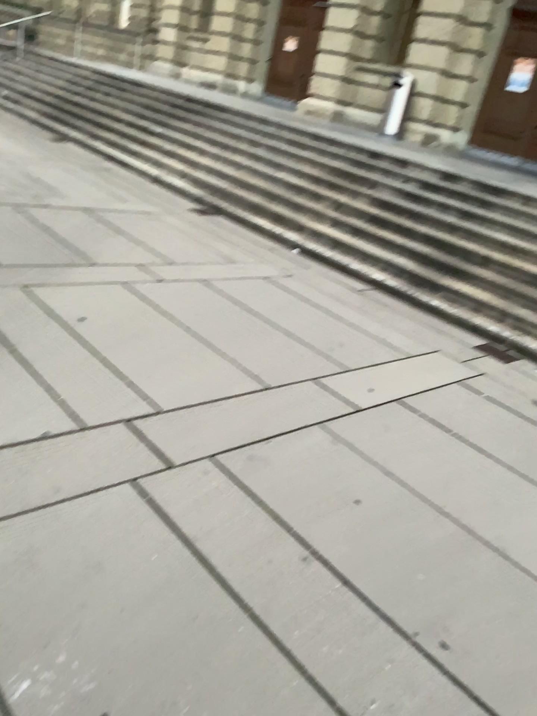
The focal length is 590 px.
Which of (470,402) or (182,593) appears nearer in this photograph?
(182,593)

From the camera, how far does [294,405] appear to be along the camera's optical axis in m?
3.34

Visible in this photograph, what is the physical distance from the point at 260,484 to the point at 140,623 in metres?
0.90

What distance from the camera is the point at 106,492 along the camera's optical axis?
7.52 feet

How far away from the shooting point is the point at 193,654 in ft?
5.67

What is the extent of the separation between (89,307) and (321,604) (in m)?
2.66

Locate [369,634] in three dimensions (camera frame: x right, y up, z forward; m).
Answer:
(0.33, -0.94, 1.95)

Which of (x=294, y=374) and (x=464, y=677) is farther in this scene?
(x=294, y=374)

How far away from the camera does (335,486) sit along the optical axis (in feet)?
8.84

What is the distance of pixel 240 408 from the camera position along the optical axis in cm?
317

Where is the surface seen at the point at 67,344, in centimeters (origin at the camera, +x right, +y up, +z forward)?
(-115, 4, 341)

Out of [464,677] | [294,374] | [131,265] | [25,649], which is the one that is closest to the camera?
[25,649]

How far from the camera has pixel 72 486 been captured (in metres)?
2.28

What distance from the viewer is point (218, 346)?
3.88 meters

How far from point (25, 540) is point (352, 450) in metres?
1.63

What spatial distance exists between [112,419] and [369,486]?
1.24 meters

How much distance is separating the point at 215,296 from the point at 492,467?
8.16 feet

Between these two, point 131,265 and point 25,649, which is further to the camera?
point 131,265

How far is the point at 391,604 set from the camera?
6.88ft

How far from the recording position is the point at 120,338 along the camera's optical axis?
364 cm

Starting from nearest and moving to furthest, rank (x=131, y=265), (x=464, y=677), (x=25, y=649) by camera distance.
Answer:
(x=25, y=649) → (x=464, y=677) → (x=131, y=265)

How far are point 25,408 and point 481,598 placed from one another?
2077 mm

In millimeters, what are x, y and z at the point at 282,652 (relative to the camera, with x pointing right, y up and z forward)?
(46, -921, 1810)
